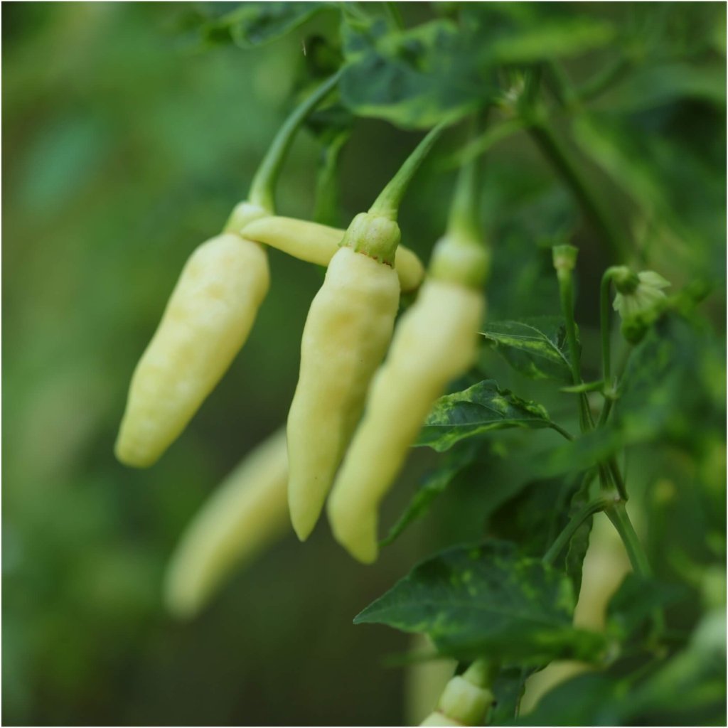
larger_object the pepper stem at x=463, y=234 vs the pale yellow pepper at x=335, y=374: the pale yellow pepper
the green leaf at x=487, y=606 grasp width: 16 mm
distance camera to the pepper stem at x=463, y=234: 201 mm
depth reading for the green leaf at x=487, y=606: 210 mm
